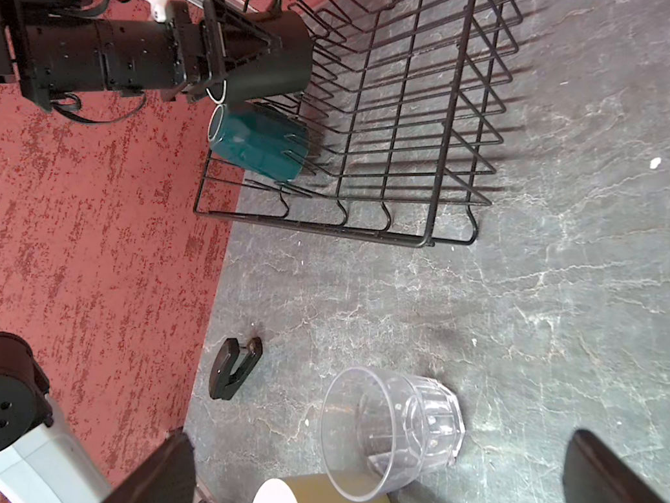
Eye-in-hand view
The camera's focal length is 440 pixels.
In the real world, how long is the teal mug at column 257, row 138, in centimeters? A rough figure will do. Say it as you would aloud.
twelve centimetres

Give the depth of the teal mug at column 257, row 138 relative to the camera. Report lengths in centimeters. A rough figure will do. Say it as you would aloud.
fifty-four centimetres

